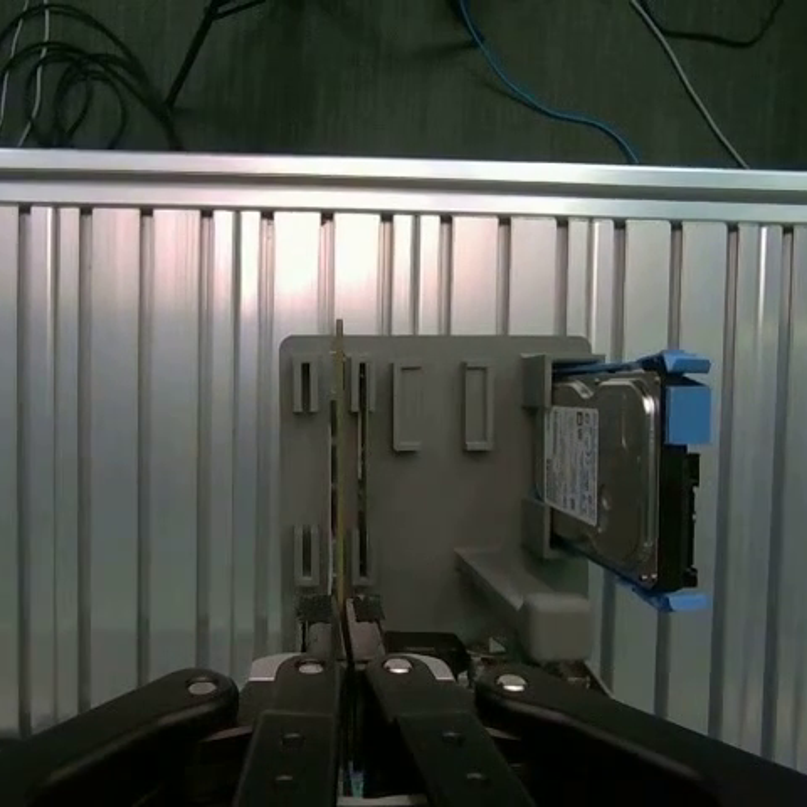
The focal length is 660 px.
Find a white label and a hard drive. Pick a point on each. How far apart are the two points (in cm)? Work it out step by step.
White label: at (572, 429), depth ≈ 37.5 cm
Hard drive: at (619, 486), depth ≈ 32.3 cm
Offset across the image ≈ 2.7 cm
Depth offset = 37.5 - 32.3 = 5.2 cm
Distance = sqrt(offset across the image^2 + depth offset^2) = sqrt(2.7^2 + 5.2^2) = 5.9 cm
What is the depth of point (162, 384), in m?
0.441
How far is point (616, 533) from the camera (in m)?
0.325
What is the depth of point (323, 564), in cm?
43.5
